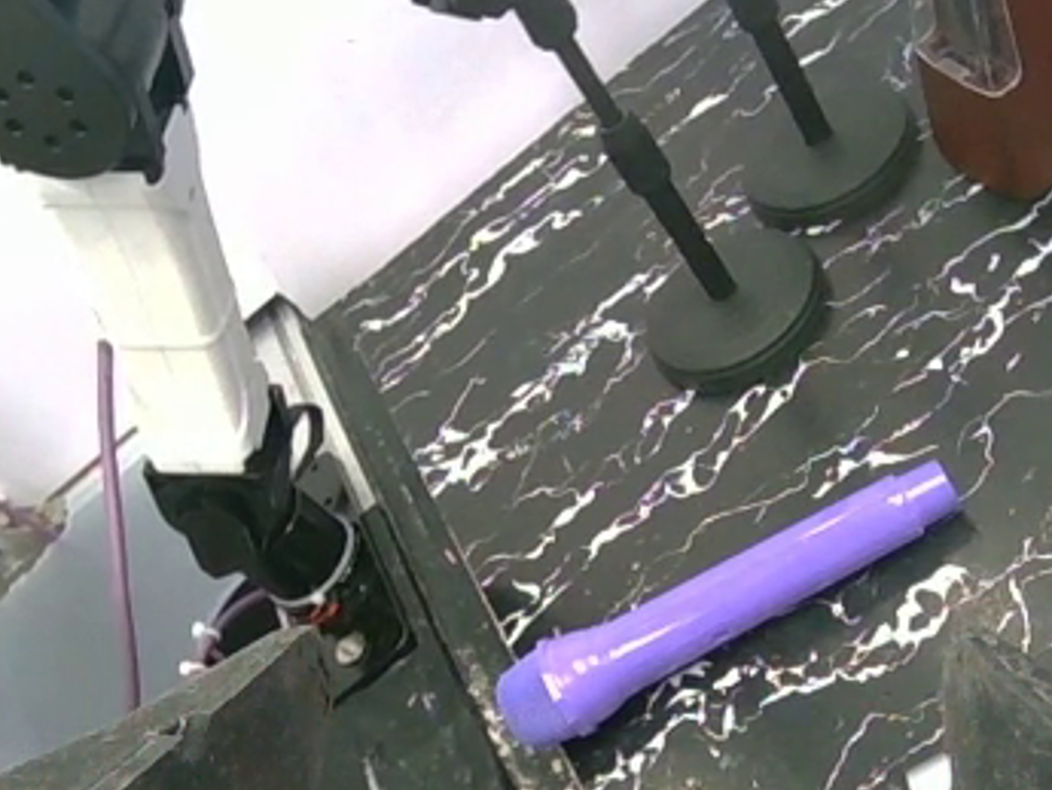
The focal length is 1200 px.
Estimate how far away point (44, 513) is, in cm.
96.2
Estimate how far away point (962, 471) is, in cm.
56.1
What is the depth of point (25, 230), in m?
0.853
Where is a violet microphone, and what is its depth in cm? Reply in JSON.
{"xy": [556, 696], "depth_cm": 54.9}
